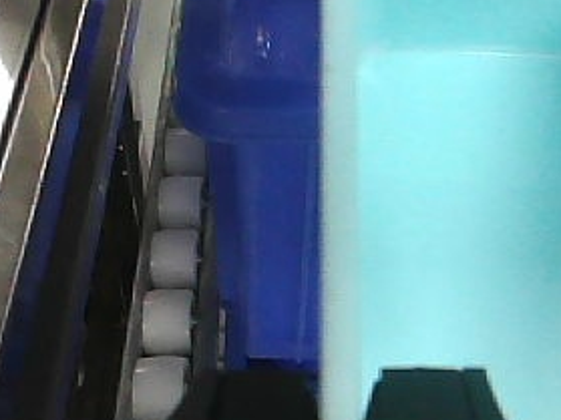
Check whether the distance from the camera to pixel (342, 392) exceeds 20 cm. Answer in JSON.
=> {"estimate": false}
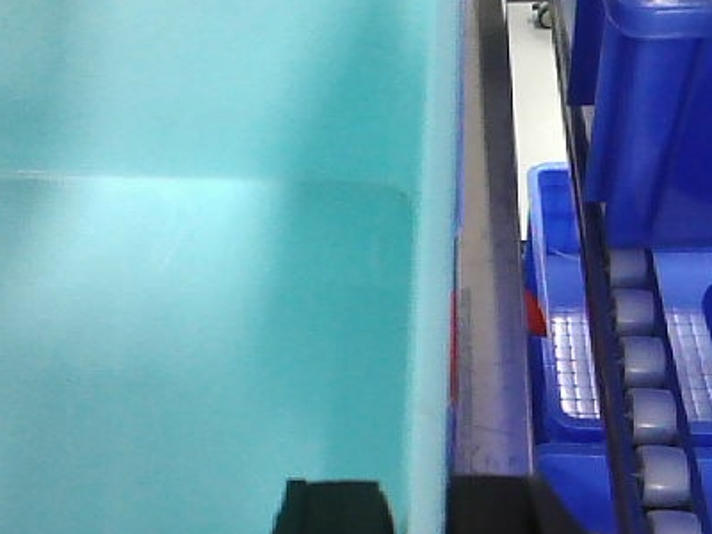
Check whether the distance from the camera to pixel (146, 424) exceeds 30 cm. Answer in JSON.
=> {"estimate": false}
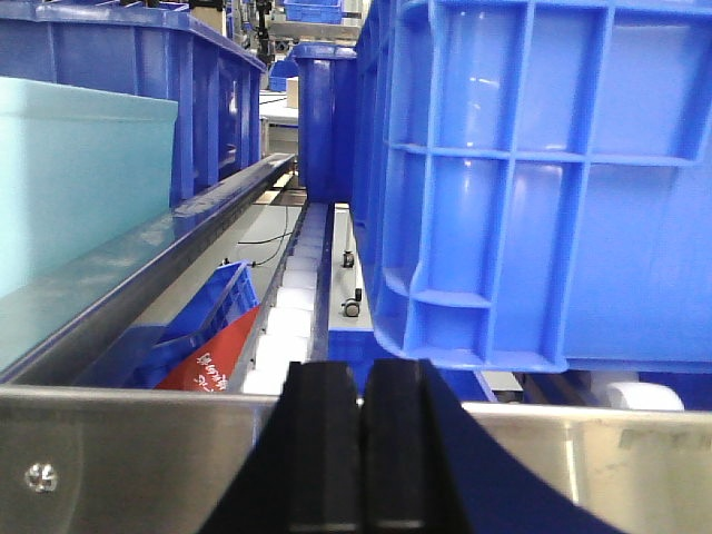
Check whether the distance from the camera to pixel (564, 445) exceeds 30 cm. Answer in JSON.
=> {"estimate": false}
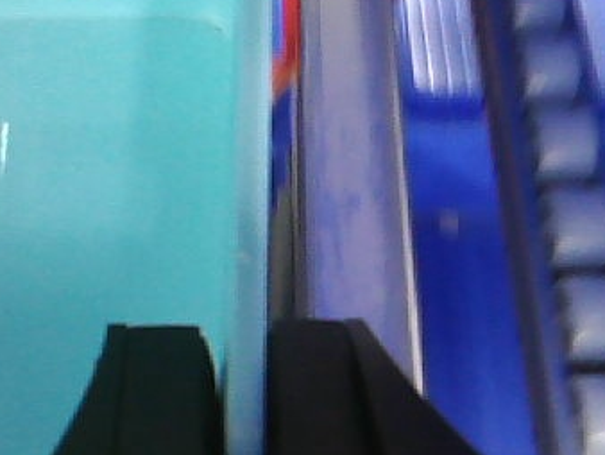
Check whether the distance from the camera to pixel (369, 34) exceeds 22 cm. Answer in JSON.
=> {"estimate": true}
